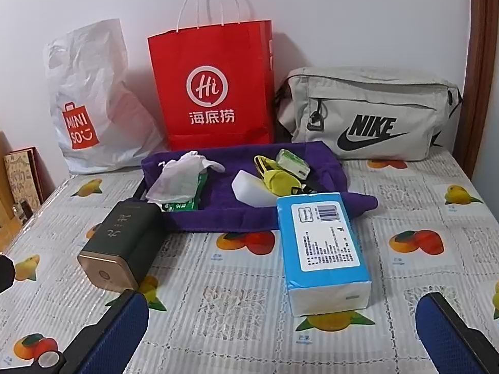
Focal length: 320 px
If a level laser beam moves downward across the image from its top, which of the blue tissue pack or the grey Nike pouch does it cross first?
the grey Nike pouch
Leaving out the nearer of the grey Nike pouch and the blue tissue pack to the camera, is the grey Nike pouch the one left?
yes
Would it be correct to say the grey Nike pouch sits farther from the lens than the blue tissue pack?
yes
